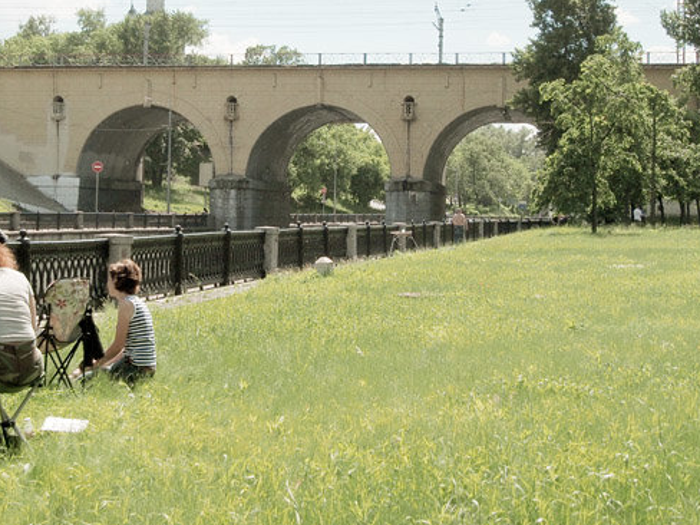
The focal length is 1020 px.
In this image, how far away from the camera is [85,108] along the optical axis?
63252mm

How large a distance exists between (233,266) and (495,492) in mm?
16970

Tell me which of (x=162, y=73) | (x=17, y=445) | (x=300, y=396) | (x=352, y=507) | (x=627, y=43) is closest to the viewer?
(x=352, y=507)

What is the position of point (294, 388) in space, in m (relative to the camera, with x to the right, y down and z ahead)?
(-0.42, 0.94, 7.71)

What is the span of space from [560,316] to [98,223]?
38802 millimetres

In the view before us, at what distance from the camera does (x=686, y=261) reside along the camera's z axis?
2352cm

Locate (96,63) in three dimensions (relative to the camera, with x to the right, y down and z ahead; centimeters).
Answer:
(-1624, -1273, 6408)

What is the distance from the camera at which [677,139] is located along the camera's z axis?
5001cm

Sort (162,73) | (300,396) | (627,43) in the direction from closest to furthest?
(300,396) < (627,43) < (162,73)

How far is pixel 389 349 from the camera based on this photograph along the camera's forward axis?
9.74 metres

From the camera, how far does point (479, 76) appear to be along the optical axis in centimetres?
5969

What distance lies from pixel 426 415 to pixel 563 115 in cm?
3686

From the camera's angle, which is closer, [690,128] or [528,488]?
[528,488]

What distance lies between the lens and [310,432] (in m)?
6.23

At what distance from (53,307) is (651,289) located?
1126 cm

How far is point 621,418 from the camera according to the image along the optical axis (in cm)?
663

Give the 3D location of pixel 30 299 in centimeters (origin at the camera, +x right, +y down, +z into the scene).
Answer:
(-187, 21, 591)

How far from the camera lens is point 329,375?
26.9 ft

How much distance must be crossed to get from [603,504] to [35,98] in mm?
63744

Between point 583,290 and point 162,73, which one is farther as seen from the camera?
point 162,73

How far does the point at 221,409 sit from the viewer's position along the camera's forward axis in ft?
22.7

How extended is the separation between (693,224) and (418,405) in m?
52.9

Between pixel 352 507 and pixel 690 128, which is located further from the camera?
pixel 690 128
